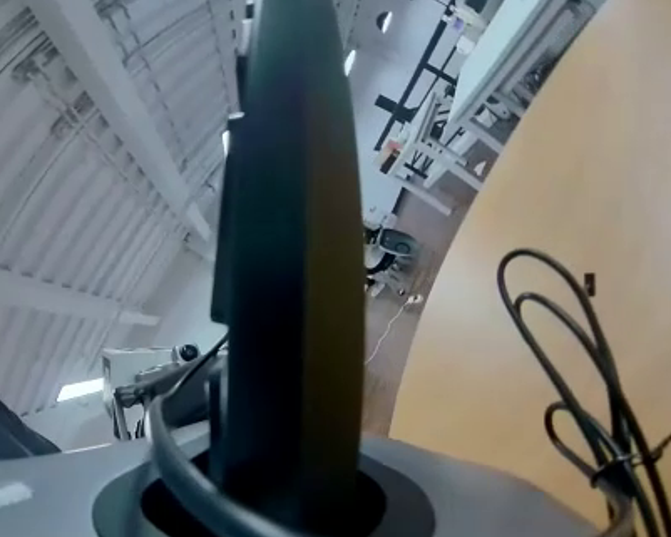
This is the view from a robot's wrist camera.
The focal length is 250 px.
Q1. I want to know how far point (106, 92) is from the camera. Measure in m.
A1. 1.03 m.

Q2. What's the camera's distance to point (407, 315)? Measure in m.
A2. 2.61 m.

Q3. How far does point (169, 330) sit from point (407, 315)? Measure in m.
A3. 3.44 m.

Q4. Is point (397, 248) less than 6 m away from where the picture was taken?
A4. Yes.

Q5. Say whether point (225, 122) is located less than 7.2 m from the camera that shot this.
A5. Yes.

